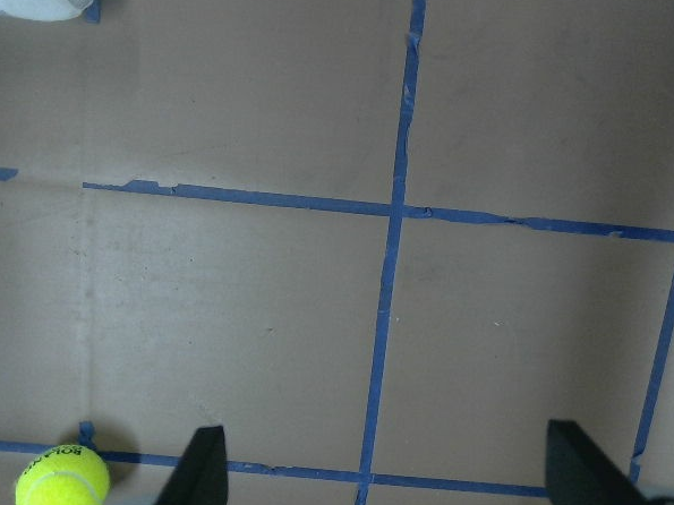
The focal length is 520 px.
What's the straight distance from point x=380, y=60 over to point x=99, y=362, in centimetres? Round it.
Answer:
Around 34 centimetres
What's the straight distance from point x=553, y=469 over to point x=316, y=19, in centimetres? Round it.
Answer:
Around 35 centimetres
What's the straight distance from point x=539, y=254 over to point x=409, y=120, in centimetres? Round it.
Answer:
Around 15 centimetres
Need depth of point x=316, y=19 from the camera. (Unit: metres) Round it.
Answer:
Around 0.39 metres
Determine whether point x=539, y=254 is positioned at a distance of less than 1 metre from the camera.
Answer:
Yes
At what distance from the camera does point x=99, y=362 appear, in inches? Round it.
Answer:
Around 18 inches
